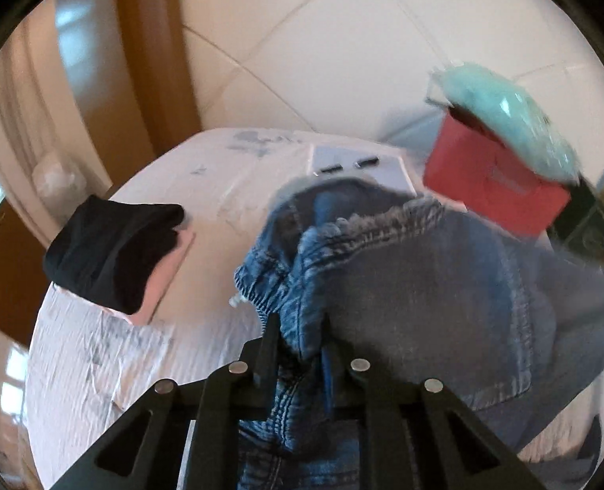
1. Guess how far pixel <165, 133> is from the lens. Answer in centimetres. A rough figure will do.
Roughly 56 centimetres from the viewpoint.
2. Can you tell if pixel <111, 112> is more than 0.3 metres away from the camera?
yes
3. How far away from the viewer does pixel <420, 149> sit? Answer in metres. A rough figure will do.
0.59 metres from the camera.
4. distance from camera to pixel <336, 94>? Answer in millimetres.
The camera is 533 millimetres from pixel <336, 94>.
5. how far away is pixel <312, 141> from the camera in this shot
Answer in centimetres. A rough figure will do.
47 centimetres or so.
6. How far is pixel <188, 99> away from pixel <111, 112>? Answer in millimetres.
That's roughly 239 millimetres.
